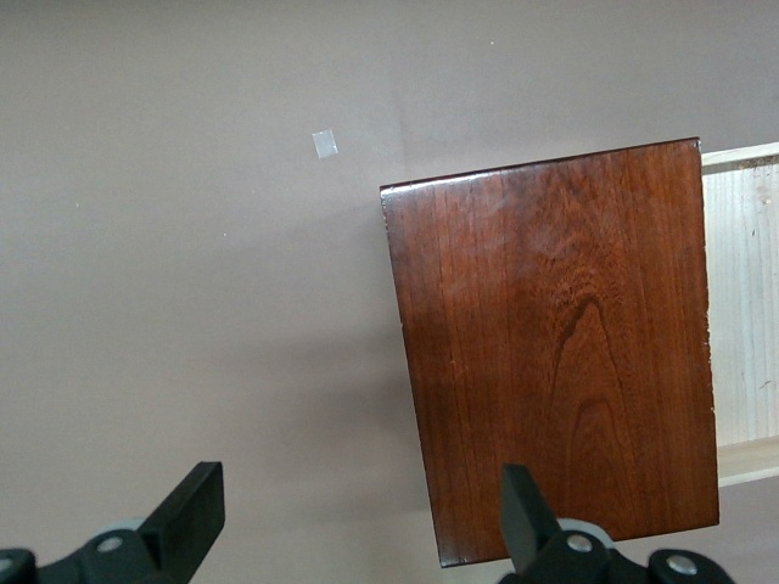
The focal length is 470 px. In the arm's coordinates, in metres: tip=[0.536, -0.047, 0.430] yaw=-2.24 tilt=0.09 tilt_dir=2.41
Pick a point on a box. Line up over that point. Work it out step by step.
Box: at (554, 342)
Going straight down, the gripper lands at: (386, 284)
Gap right in the picture ≈ 0.142 m
Gap up in the picture ≈ -0.019 m
Picture right, in the arm's axes = (cos(yaw), sin(yaw)) = (cos(-2.24), sin(-2.24)) = (-0.620, -0.784)
Picture up, in the arm's axes = (-sin(yaw), cos(yaw)) = (0.784, -0.620)
Move = gap right × picture right + gap up × picture up = 0.142 × (-0.620, -0.784) + (-0.019) × (0.784, -0.620) = (-0.103, -0.100) m
Target = tip + move = (0.536, -0.047) + (-0.103, -0.100) = (0.433, -0.147) m
Distance to move = √((-0.103)² + (-0.100)²) = 0.144 m
Lined up to begin with (within 0.02 m)? 0.144 ≥ 0.02, so no
